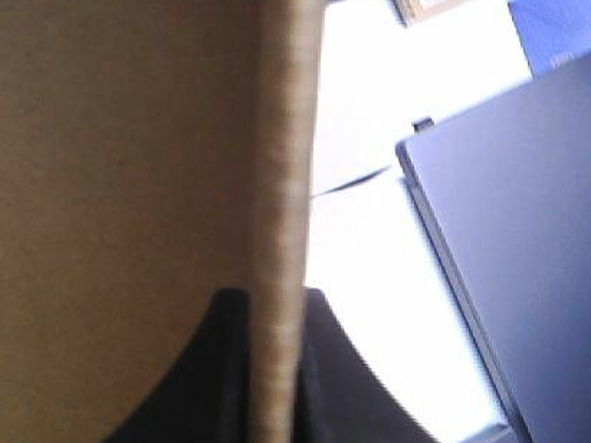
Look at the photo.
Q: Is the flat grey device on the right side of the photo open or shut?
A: Shut
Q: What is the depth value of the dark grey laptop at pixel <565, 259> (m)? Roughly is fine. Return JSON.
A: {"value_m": 0.52}
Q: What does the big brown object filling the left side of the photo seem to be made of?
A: Cardboard
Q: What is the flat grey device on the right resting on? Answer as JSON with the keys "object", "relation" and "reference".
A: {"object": "flat grey device", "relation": "on", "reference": "white surface"}
